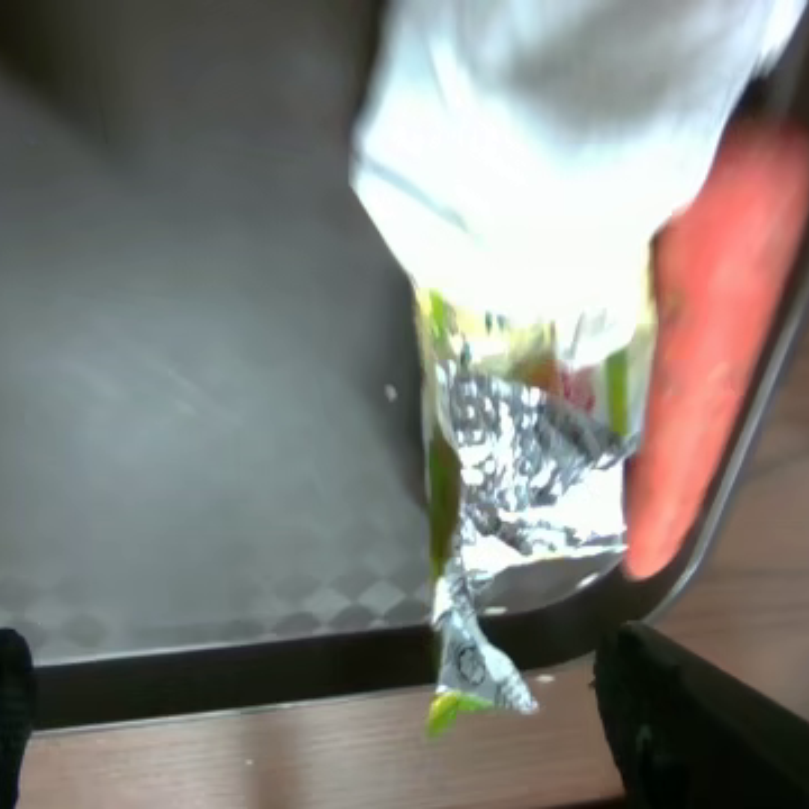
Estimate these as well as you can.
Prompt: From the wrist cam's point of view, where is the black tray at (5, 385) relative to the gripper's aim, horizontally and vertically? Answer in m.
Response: Move the gripper 0.072 m left and 0.002 m up.

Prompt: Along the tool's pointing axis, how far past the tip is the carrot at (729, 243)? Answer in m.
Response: 0.080 m from the fingertips.

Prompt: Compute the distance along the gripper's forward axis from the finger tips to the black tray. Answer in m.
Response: Approx. 0.083 m.

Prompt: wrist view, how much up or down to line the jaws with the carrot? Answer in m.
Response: About 0.036 m up.

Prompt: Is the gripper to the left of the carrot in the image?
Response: Yes

